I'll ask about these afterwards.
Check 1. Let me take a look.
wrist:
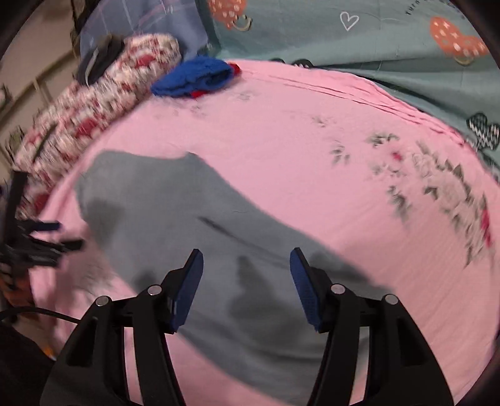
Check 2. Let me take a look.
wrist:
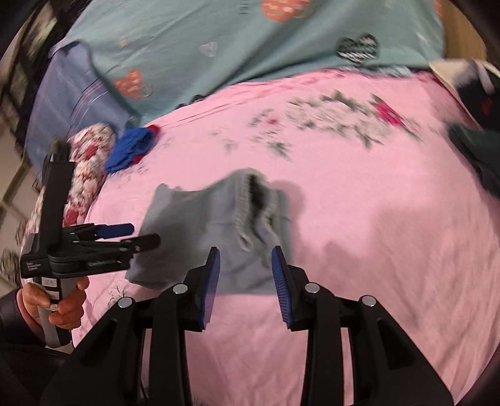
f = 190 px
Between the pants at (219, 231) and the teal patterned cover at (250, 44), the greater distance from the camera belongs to the teal patterned cover.
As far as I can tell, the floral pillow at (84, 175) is 0.523 metres from the camera.
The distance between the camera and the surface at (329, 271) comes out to 0.180 metres.
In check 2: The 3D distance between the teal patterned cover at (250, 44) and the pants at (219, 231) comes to 0.484 metres.
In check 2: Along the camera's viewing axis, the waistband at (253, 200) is 0.222 metres out.
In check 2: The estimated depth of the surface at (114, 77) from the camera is 0.470 metres.
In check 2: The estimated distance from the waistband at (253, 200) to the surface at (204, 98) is 0.478 metres.
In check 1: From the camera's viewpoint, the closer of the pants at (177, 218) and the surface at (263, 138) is the pants at (177, 218).
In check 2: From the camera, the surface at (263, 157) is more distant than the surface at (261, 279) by 0.130 metres.
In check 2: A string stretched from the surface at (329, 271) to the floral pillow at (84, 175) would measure 0.794 metres.
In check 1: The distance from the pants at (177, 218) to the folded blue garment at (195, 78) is 0.319 metres.
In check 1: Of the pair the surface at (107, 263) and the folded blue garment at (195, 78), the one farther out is the folded blue garment at (195, 78).
